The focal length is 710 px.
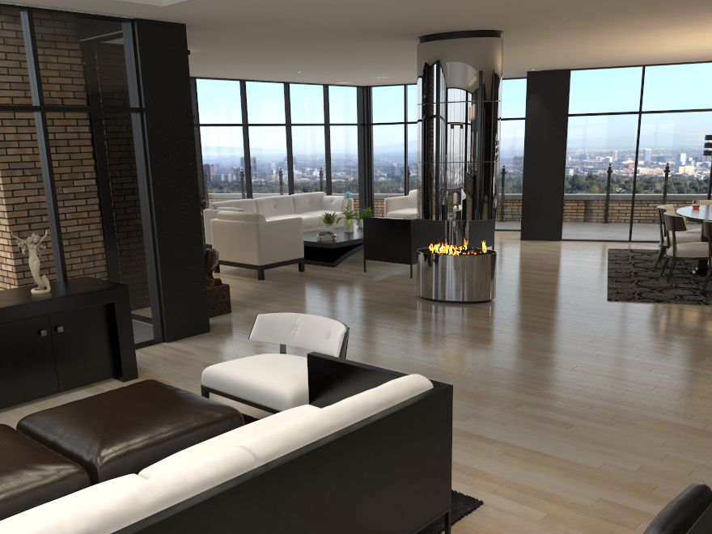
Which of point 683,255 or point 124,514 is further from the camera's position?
point 683,255

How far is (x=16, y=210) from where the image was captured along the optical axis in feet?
17.9

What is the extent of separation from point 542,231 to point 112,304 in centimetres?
864

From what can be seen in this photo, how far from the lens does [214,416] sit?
3462 millimetres

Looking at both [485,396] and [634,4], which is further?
[634,4]

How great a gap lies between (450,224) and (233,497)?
5991 millimetres

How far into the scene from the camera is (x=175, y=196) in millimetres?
6390

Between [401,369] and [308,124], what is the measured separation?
8.39m

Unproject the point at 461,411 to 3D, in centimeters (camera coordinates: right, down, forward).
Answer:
(69, 95, 463)

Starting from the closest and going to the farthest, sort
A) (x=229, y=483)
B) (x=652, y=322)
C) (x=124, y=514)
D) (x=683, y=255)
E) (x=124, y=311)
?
(x=124, y=514) → (x=229, y=483) → (x=124, y=311) → (x=652, y=322) → (x=683, y=255)

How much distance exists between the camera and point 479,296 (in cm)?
770

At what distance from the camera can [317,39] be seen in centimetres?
754

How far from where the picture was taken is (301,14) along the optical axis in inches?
238

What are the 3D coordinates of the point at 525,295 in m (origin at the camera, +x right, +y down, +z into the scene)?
(1.91, 0.33, 8.08)

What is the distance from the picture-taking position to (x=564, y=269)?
960 cm

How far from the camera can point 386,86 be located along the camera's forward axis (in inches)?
555

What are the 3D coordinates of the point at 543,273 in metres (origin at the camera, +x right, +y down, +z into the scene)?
(2.43, 0.10, 9.35)

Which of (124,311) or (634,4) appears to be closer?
(124,311)

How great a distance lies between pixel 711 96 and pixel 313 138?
21.4ft

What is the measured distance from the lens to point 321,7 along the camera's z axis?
19.0 ft

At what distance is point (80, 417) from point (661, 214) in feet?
26.2

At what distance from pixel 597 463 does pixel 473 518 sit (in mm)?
952

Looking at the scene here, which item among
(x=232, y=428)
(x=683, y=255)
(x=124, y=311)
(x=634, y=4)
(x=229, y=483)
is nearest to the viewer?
(x=229, y=483)
